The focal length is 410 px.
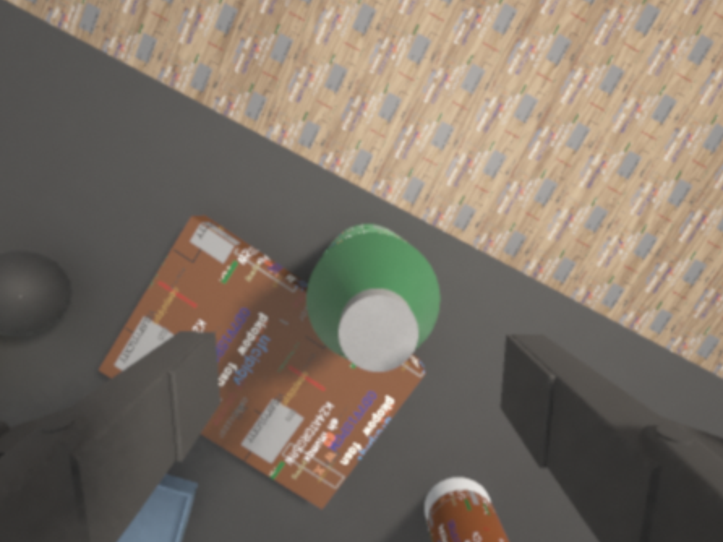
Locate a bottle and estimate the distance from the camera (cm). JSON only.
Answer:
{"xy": [376, 314], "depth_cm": 15.3}

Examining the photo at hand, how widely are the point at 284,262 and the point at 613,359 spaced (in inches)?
11.23

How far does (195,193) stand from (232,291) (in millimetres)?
86

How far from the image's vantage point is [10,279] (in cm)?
27.3

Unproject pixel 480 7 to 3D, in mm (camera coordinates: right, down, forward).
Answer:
(283, -630, 991)

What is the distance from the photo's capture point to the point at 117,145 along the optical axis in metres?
0.314

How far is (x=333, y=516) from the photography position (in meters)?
0.367

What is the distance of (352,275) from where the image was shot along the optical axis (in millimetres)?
182

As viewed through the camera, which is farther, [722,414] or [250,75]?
[250,75]

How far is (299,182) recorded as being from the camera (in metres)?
0.321

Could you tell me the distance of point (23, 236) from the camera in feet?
1.064

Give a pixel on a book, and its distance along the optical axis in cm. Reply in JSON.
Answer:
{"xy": [265, 362], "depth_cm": 31.5}

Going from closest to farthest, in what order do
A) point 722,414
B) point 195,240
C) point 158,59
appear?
point 195,240, point 722,414, point 158,59

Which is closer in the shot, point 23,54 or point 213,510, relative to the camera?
point 23,54

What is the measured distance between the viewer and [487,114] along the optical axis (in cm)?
102.9

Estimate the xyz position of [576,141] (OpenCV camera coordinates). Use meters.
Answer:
(0.535, -0.322, 1.042)

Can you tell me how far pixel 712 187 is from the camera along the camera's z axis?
106.4 cm

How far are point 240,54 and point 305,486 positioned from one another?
1007 mm

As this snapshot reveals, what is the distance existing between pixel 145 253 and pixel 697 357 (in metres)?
1.377
